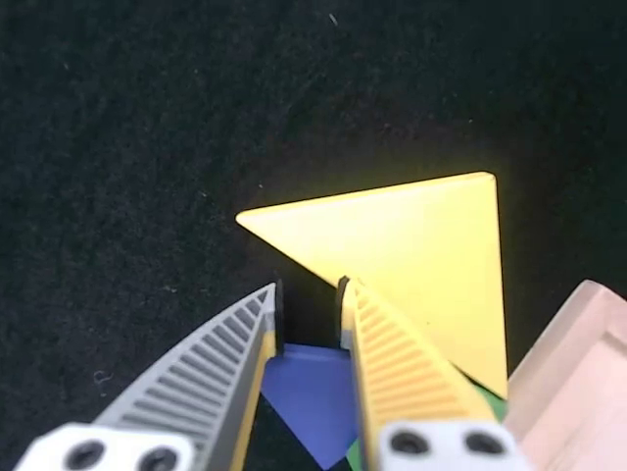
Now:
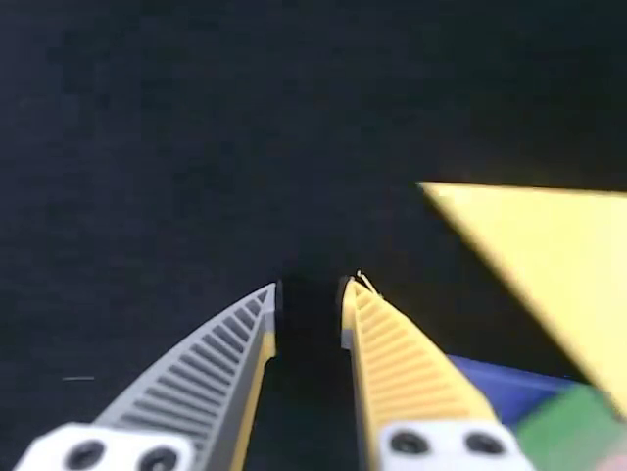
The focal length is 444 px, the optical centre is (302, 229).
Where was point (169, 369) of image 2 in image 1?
on the gripper
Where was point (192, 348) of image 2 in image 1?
on the gripper
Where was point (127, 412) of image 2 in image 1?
on the gripper
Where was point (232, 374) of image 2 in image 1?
on the gripper
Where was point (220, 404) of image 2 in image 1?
on the gripper
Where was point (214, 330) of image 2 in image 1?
on the gripper
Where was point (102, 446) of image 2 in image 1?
on the gripper
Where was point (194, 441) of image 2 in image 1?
on the gripper
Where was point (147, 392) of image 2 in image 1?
on the gripper
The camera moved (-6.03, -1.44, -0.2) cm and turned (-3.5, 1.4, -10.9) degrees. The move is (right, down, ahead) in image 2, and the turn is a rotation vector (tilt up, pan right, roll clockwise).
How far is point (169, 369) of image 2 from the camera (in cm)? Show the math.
In image 1: it moves with the camera, so can't triangulate
Depth: about 9.0 cm
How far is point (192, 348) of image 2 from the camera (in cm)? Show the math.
In image 1: it moves with the camera, so can't triangulate
Depth: about 9.7 cm
